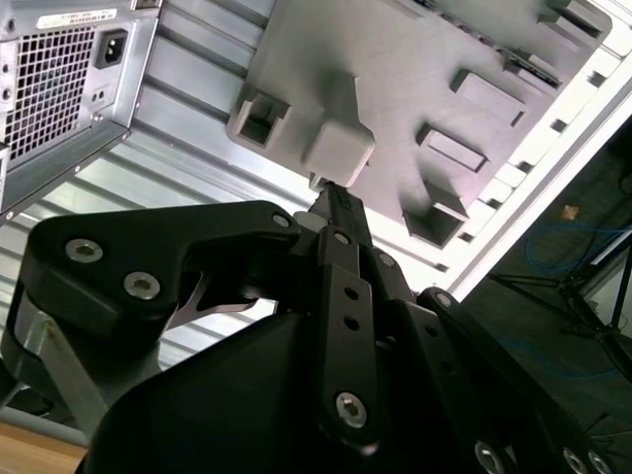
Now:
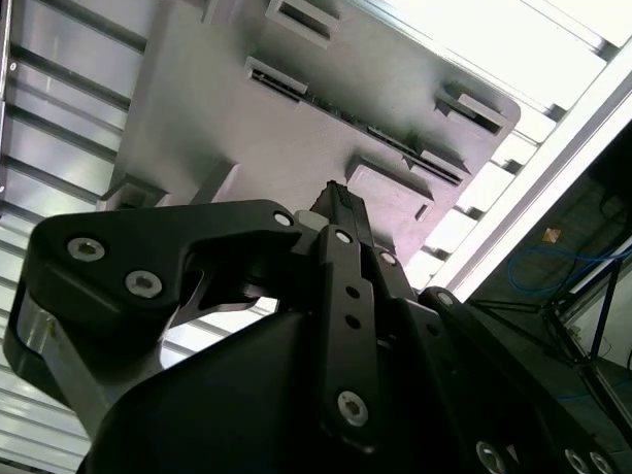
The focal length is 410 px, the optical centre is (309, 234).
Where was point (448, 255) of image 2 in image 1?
[531, 166]
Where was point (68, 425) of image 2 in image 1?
hidden
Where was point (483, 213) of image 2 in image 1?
[565, 125]
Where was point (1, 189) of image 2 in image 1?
[137, 106]
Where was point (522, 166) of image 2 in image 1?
[604, 78]
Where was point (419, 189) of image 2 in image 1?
[518, 96]
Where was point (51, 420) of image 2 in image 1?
hidden
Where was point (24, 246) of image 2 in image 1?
[145, 165]
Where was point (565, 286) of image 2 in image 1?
[583, 263]
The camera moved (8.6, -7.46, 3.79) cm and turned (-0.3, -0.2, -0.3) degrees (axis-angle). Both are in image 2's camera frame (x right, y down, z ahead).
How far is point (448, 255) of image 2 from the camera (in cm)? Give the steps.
Match in image 1: (531, 166)
Lens distortion: small
Corrected for the turn = (531, 166) rotated by (0.3, 0.2, 0.3) degrees = (533, 165)
Disparity in y = 165 - 255 = -90 px
Pixels from centre = 165 - 234 = -69 px
Depth = (focal length * move down - pixels from centre * move ahead) / disparity = (410 * (-7.46) - (-69) * 3.79) / (-90) = (-3058.6 - (-261.51)) / (-90) = -2797.09 / (-90) = 31.1 cm
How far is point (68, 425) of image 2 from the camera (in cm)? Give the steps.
Match in image 1: hidden, so can't triangulate
Depth by eye ≈ 45.3 cm
